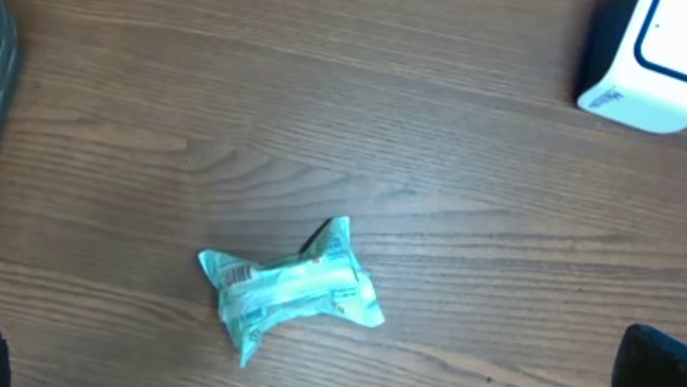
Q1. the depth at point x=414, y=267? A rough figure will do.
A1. 47 cm

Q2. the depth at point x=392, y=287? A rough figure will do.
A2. 46 cm

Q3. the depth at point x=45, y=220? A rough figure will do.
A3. 43 cm

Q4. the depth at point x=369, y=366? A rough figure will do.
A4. 46 cm

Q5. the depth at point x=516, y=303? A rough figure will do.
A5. 48 cm

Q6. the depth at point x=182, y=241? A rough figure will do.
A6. 44 cm

